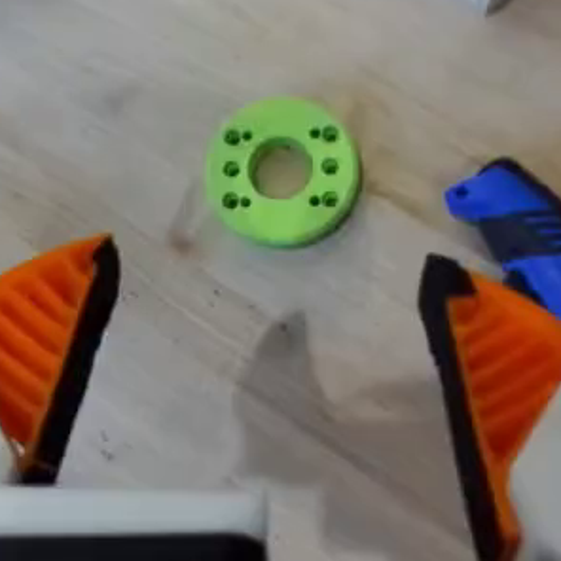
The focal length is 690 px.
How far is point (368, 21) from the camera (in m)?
0.43
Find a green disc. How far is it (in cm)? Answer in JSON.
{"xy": [285, 122], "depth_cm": 40.4}
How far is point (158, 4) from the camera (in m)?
0.46
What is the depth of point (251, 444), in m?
0.39
